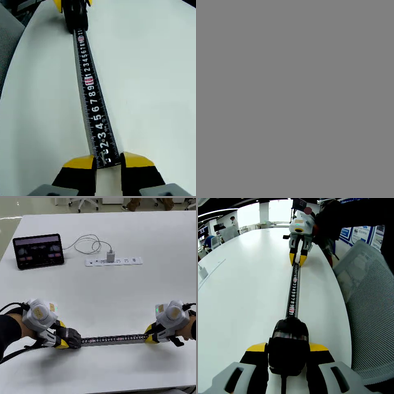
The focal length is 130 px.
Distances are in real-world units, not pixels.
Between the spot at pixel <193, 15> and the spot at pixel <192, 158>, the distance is 0.41 m.
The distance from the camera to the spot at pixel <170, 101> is 0.15 m.
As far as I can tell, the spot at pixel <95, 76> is 0.17 m from the camera.
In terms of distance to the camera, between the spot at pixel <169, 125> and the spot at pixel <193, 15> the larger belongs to the spot at pixel <193, 15>.
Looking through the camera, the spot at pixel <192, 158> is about 0.11 m away.
